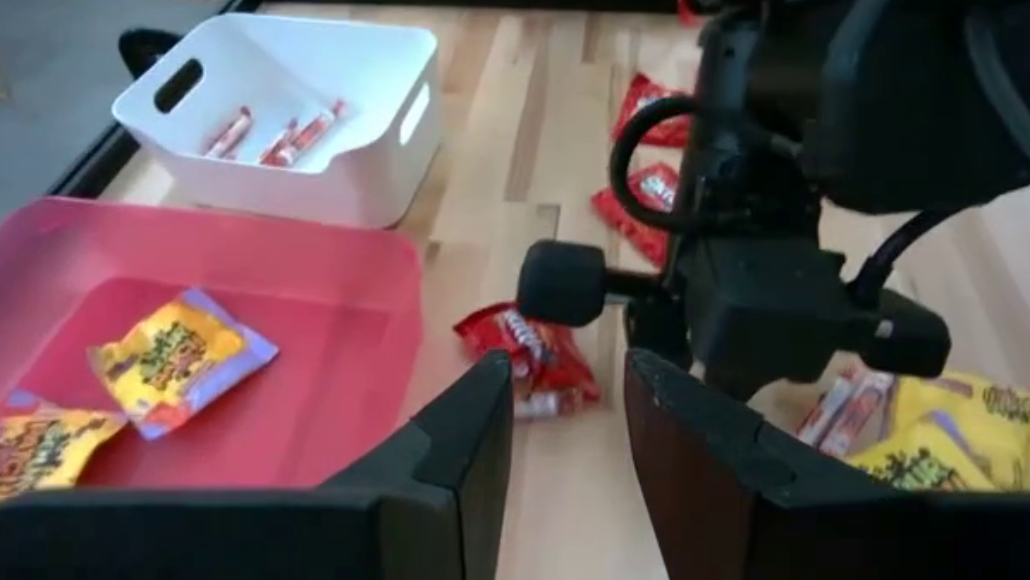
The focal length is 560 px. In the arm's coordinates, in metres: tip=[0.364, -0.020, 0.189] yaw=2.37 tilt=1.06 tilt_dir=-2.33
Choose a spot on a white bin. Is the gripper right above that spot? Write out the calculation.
White bin: pixel (282, 66)
Where the gripper would land: below the image
Offset right in the image ≈ -0.210 m
Offset up in the image ≈ 0.375 m
Image right, in the arm's axes = (cos(yaw), sin(yaw)) = (cos(2.37), sin(2.37)) = (-0.717, 0.697)
Image up, in the arm's axes = (-sin(yaw), cos(yaw)) = (-0.697, -0.717)
Move = offset right * image right + offset up * image up = -0.210 * (-0.717, 0.697) + 0.375 * (-0.697, -0.717) = (-0.111, -0.415) m
New position = tip + move = (0.364, -0.020) + (-0.111, -0.415) = (0.253, -0.435) m
Distance to move = sqrt((-0.111)^2 + (-0.415)^2) = 0.430 m
Lined up (within 0.02 m)? 0.430 >= 0.02, so no
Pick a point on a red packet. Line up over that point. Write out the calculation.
Red packet: pixel (654, 181)
Where the gripper would land: below the image
Offset right in the image ≈ 0.085 m
Offset up in the image ≈ 0.261 m
Image right, in the arm's axes = (cos(yaw), sin(yaw)) = (cos(2.37), sin(2.37)) = (-0.717, 0.697)
Image up, in the arm's axes = (-sin(yaw), cos(yaw)) = (-0.697, -0.717)
Move = offset right * image right + offset up * image up = 0.085 * (-0.717, 0.697) + 0.261 * (-0.697, -0.717) = (-0.243, -0.128) m
New position = tip + move = (0.364, -0.020) + (-0.243, -0.128) = (0.121, -0.148) m
Distance to move = sqrt((-0.243)^2 + (-0.128)^2) = 0.275 m
Lined up already (within 0.02 m)? 0.275 >= 0.02, so no
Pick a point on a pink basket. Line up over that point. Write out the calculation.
Pink basket: pixel (85, 262)
Where the gripper would land: below the image
Offset right in the image ≈ -0.304 m
Offset up in the image ≈ 0.189 m
Image right, in the arm's axes = (cos(yaw), sin(yaw)) = (cos(2.37), sin(2.37)) = (-0.717, 0.697)
Image up, in the arm's axes = (-sin(yaw), cos(yaw)) = (-0.697, -0.717)
Move = offset right * image right + offset up * image up = -0.304 * (-0.717, 0.697) + 0.189 * (-0.697, -0.717) = (0.086, -0.347) m
New position = tip + move = (0.364, -0.020) + (0.086, -0.347) = (0.450, -0.367) m
Distance to move = sqrt(0.086^2 + (-0.347)^2) = 0.357 m
Lined up already (within 0.02 m)? 0.357 >= 0.02, so no
